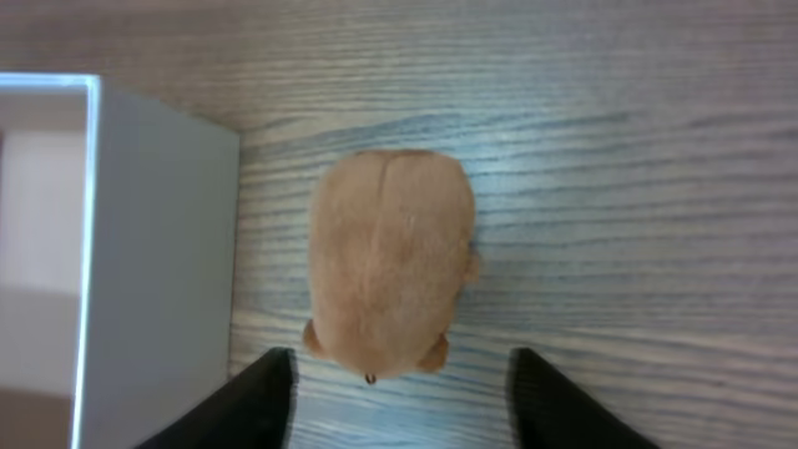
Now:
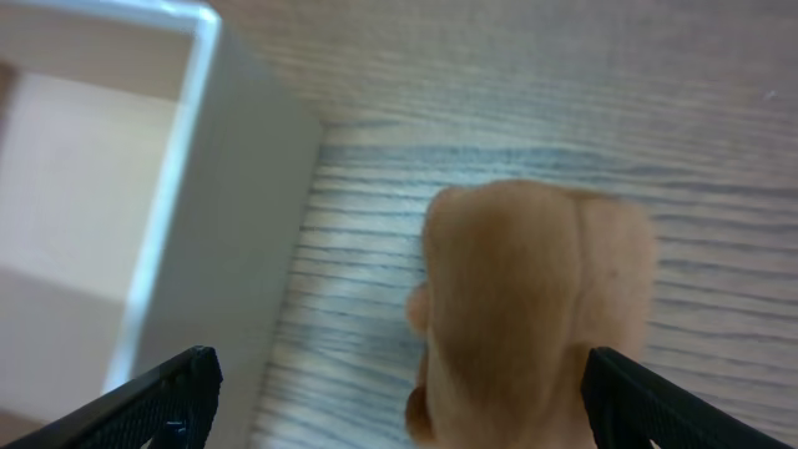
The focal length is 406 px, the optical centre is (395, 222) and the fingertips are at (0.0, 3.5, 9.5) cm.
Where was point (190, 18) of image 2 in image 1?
[80, 86]
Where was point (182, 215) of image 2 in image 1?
[106, 219]
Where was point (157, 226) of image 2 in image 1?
[88, 229]
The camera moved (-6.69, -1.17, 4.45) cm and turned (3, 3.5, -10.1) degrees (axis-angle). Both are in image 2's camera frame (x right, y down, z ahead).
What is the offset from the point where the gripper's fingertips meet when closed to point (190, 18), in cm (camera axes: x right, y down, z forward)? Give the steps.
In image 1: (80, 86)
Lens distortion: small
With the camera's turn undone = (80, 86) rotated by (-3, -3.5, 10.1) degrees = (74, 47)
Disparity in x = 74 - 190 = -116 px
Pixels from centre = 74 - 395 = -321 px
Depth = (focal length · move right - pixels from centre · move ahead) / disparity = (406 · (-6.69) - (-321) · 4.45) / (-116) = (-2716.14 - (-1428.45)) / (-116) = -1287.69 / (-116) = 11.1 cm
Right of the camera ≈ -5.7 cm
Down from the camera ≈ -5.7 cm
Offset = (right, down, depth) - fingertips = (-5.7, -5.7, 11.1) - (0.0, 3.5, 9.5) = (-5.7, -9.2, 1.6) cm
Between the fingers? no
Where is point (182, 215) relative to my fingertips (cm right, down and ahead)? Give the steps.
In image 1: (106, 219)
Lens distortion: small
With the camera's turn undone = (106, 219) rotated by (-3, -3.5, 10.1) degrees = (71, 185)
Disparity in x = 71 - 182 = -111 px
Pixels from centre = 71 - 395 = -324 px
Depth = (focal length · move right - pixels from centre · move ahead) / disparity = (406 · (-6.69) - (-324) · 4.45) / (-111) = (-2716.14 - (-1441.8)) / (-111) = -1274.34 / (-111) = 11.5 cm
Right of the camera = (x - centre x) · depth / focal length = (182 - 395) · 11.5 / 406 = -6.0 cm
Down from the camera = (y - centre y) · depth / focal length = (215 - 222) · 11.5 / 406 = -0.2 cm
Offset = (right, down, depth) - fingertips = (-6.0, -0.2, 11.5) - (0.0, 3.5, 9.5) = (-6.0, -3.7, 2.0) cm
Between the fingers? no
